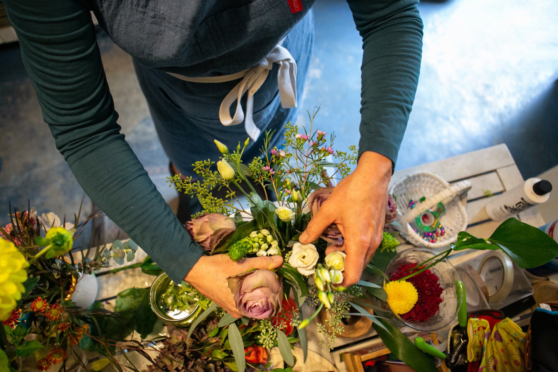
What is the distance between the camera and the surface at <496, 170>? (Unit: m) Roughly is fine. 0.93
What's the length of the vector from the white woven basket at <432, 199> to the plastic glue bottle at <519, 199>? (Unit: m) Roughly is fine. 0.18
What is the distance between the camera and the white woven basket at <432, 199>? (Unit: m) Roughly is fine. 0.81
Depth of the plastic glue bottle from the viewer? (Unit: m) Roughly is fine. 0.80
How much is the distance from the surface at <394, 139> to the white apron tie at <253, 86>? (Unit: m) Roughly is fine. 0.27
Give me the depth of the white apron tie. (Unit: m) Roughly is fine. 0.67
